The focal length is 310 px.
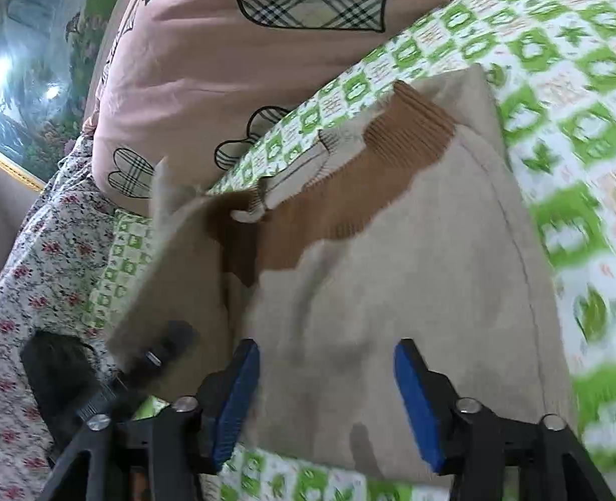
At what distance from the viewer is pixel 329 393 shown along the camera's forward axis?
0.19 metres

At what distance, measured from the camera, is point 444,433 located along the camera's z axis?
0.209ft

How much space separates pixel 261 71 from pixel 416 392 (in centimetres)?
45.7

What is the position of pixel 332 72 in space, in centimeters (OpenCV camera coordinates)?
(3.2, -25.7, 39.3)

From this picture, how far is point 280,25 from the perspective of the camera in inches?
13.40

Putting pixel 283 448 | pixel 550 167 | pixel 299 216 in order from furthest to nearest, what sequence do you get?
pixel 299 216, pixel 283 448, pixel 550 167

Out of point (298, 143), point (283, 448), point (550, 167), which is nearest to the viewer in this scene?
point (550, 167)

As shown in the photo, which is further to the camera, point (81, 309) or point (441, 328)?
point (81, 309)

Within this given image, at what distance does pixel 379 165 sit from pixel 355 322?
0.416 ft

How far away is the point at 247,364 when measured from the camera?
0.10 metres

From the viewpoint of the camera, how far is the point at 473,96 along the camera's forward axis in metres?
0.18

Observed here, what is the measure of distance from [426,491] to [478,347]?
0.08 metres

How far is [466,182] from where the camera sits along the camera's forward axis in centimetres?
15.8

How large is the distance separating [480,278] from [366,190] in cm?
12.9

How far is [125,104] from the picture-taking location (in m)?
0.47

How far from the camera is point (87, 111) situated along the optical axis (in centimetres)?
75.5

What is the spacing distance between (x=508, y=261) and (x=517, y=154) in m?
0.08

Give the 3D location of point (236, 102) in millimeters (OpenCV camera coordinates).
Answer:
(-118, -239, 451)

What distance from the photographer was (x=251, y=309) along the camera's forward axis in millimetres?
294

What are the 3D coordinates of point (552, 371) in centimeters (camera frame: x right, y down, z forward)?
(9.5, 4.7, 8.6)

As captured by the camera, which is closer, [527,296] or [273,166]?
[527,296]

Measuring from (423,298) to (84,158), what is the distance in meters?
1.06

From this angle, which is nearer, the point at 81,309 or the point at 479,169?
the point at 479,169
